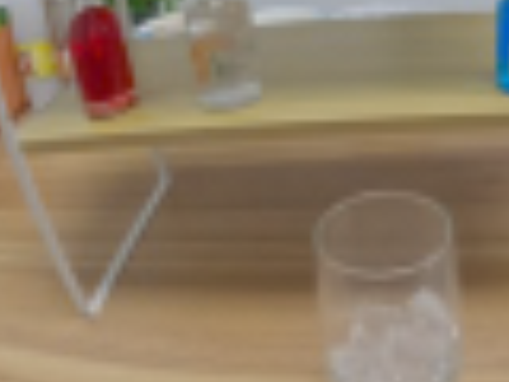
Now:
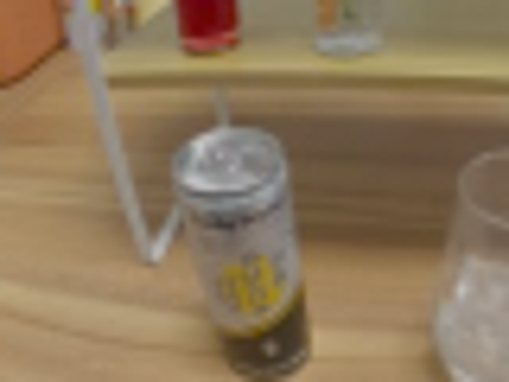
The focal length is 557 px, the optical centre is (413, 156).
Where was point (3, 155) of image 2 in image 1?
out of view
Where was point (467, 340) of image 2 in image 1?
out of view
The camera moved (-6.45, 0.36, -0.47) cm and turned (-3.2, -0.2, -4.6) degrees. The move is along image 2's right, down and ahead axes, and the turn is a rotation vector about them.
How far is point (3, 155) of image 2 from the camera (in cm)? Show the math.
Match in image 1: out of view, so can't triangulate
Estimated depth ≈ 49.3 cm
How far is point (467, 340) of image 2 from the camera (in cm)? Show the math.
Match in image 1: out of view, so can't triangulate
Estimated depth ≈ 27.1 cm
